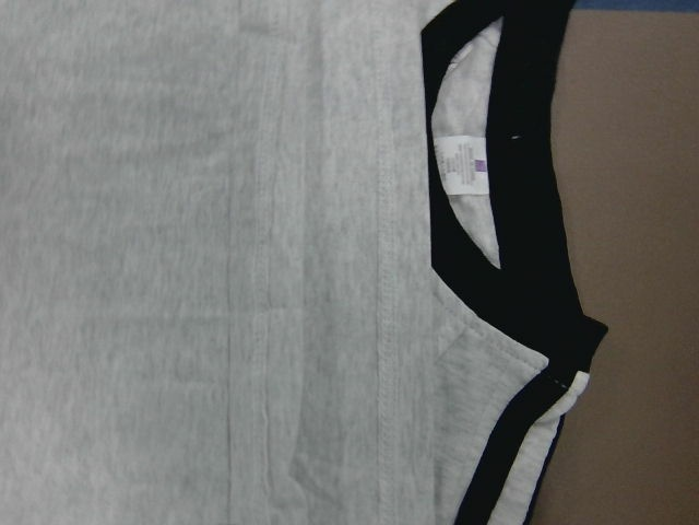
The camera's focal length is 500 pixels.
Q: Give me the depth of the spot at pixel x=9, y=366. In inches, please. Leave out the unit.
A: 7.9
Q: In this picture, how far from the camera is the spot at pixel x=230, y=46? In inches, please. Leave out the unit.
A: 8.8
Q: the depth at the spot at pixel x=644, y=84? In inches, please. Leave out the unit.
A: 8.8
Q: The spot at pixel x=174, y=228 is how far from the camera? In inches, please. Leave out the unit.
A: 8.3
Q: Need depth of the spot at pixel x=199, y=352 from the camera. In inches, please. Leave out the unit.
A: 8.0
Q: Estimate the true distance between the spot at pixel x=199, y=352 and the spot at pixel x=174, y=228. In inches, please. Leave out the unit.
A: 2.1
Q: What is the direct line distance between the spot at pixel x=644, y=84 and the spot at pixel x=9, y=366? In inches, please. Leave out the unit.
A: 11.6
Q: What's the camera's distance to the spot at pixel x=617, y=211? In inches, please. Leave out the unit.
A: 8.4
